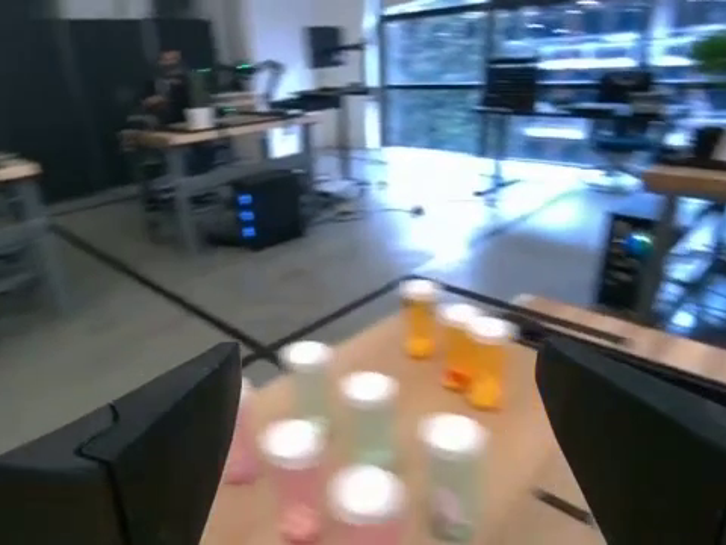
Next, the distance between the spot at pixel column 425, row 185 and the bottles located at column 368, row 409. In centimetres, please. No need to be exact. 447
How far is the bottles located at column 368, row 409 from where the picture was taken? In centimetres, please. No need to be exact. 26
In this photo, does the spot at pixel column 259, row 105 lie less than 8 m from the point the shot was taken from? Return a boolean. true
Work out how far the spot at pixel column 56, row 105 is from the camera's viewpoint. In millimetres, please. 3542
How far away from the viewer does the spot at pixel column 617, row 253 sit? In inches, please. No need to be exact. 91
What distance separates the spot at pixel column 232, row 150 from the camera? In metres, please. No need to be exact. 3.52
